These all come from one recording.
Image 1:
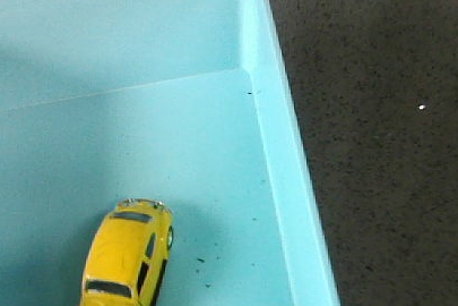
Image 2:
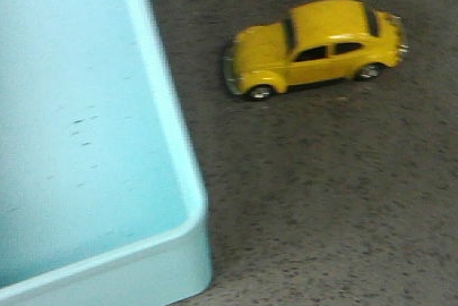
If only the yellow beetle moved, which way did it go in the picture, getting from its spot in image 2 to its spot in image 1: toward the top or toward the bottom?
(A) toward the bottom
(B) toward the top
(A) toward the bottom
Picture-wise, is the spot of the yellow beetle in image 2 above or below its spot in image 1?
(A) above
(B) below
(A) above
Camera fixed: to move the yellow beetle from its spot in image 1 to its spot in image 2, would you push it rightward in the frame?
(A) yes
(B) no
(A) yes
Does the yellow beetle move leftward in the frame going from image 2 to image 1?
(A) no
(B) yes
(B) yes
